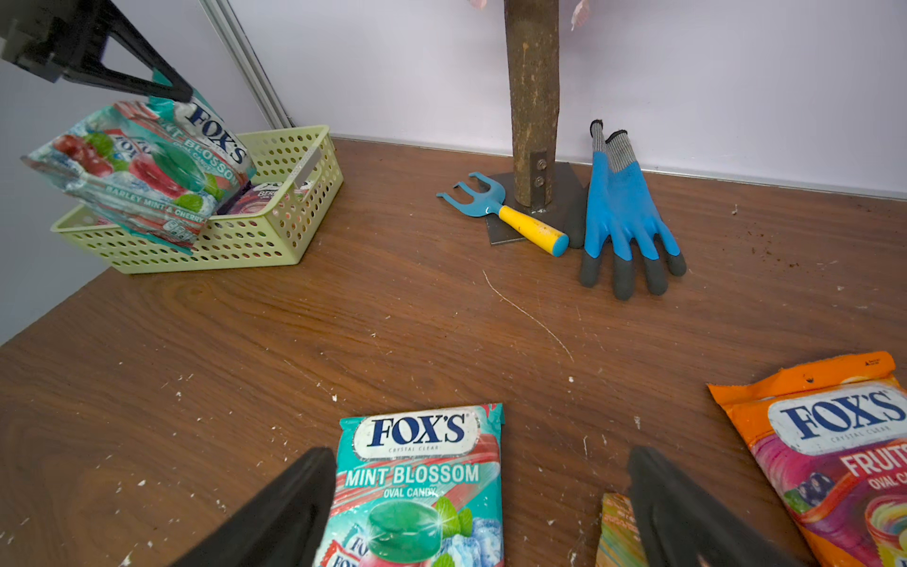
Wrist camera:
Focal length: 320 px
Comparing the yellow handle and the pale green basket at (269, 237), the object at the greater distance from the gripper's fingertips is the pale green basket.
In this picture, the pale green basket at (269, 237) is positioned, with respect to the orange candy bag at (820, 420), to the left.
In image terms, the vertical direction the orange candy bag at (820, 420) must move to reach the yellow handle is up.
versus the yellow handle, the orange candy bag at (820, 420) in camera depth: closer
